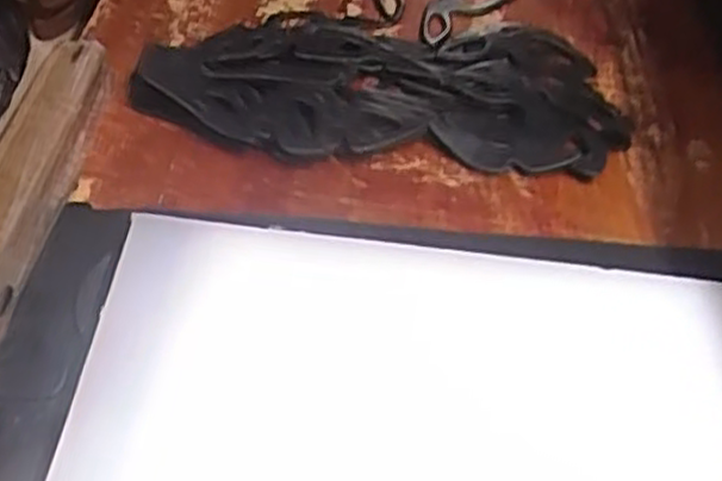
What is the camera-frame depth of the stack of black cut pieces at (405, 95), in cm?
55.6
